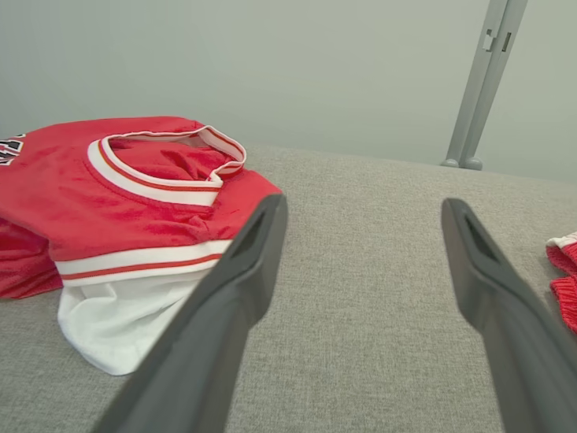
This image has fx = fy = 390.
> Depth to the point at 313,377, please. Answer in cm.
I'd estimate 21.8 centimeters.
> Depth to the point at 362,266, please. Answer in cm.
I'd estimate 28.4 centimeters.
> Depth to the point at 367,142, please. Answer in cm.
I'd estimate 73.6 centimeters.
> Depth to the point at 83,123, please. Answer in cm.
I'd estimate 36.1 centimeters.
